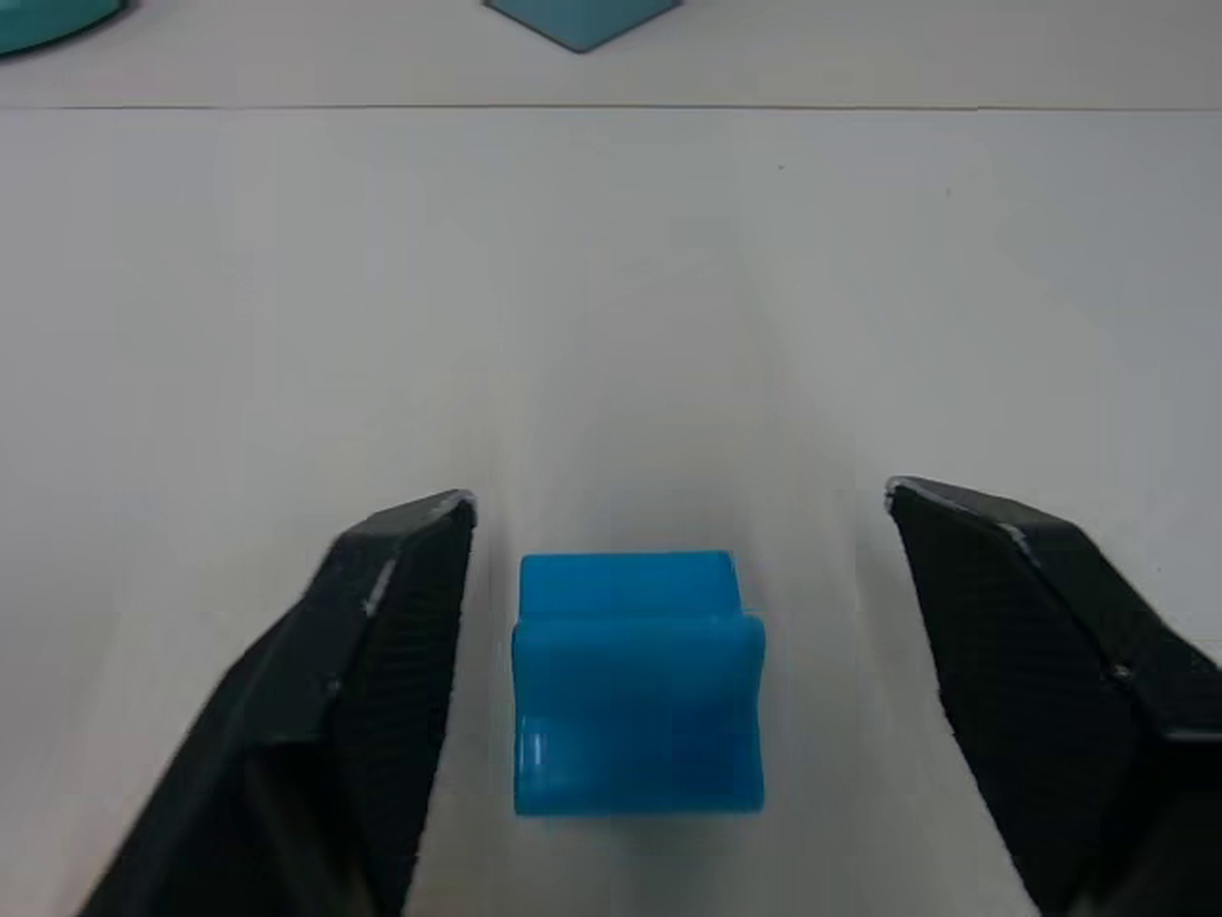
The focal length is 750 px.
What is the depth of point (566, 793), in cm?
8.7
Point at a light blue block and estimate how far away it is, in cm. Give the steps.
Position in the image: (638, 682)
Endpoints: (637, 553), (641, 815)
Apparent size = √((641 - 637)² + (815 - 553)²) = 262 px
Actual size ≈ 3.2 cm
Distance from the camera = focal length × actual size / apparent size = 750 × 3.2 / 262 = 9.2 cm
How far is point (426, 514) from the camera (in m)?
0.082
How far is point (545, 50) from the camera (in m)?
0.254
